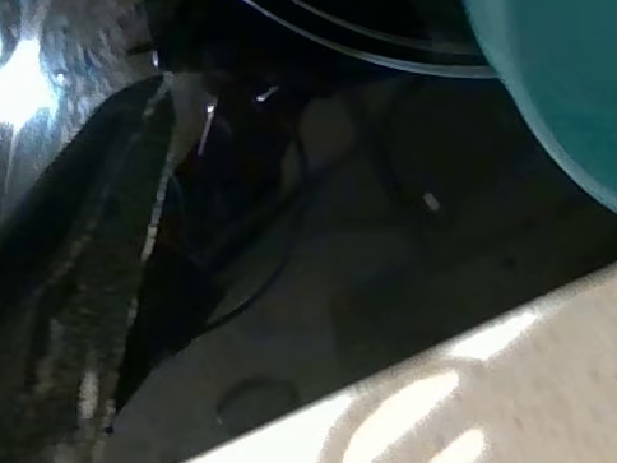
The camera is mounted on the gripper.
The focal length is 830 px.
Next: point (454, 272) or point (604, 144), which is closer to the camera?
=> Point (604, 144), it seems.
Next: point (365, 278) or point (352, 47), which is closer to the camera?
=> Point (352, 47), it seems.
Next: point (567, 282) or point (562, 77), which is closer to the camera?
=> Point (562, 77), it seems.
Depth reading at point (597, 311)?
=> About 23.8 centimeters from the camera.
